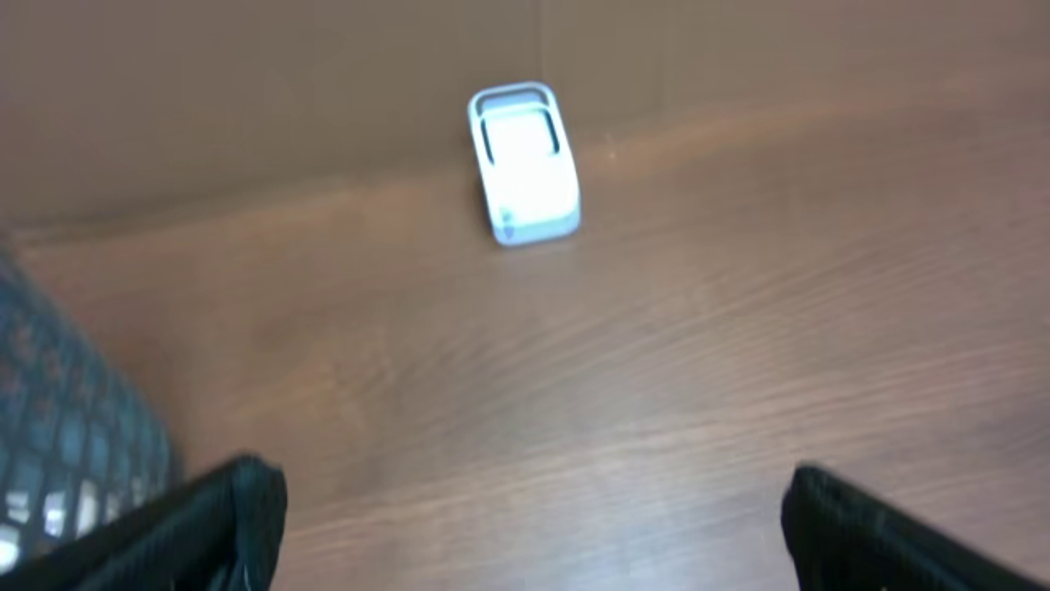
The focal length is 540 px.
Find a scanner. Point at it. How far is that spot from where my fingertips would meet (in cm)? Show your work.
Where the fingertips would meet: at (521, 485), depth ~ 9.5 cm
Scanner: at (525, 164), depth ~ 51.2 cm
Forward = object depth - fingertip depth = 51.2 - 9.5 = 41.7 cm
Right of the fingertips ~ 0.0 cm
Down from the fingertips ~ -16.0 cm
Straight-line distance = sqrt(forward**2 + right**2 + down**2) = sqrt(41.7**2 + 0.0**2 + (-16.0)**2) = 44.7 cm
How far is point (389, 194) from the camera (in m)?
0.60
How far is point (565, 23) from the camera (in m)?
0.55
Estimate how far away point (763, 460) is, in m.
0.40
